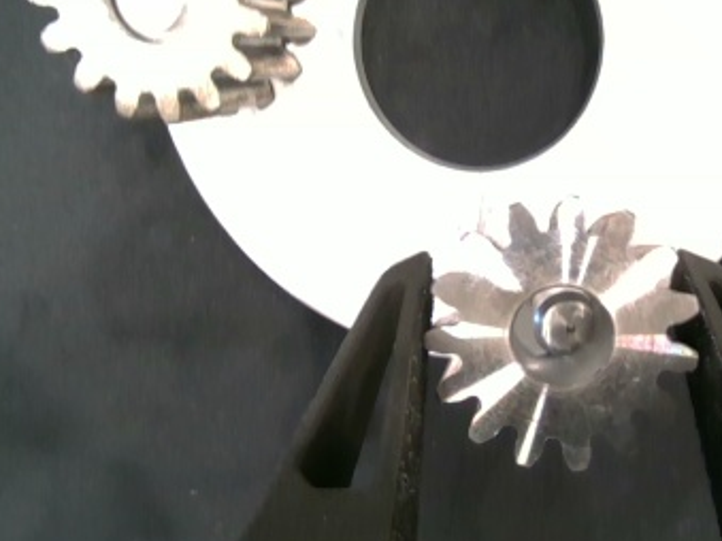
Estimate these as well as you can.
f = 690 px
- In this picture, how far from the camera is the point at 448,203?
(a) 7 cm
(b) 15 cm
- b
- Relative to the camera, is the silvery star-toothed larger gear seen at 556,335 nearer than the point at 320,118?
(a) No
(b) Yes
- b
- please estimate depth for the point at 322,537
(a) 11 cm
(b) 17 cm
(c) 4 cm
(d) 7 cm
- d
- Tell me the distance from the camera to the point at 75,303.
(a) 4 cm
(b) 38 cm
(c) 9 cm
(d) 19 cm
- d
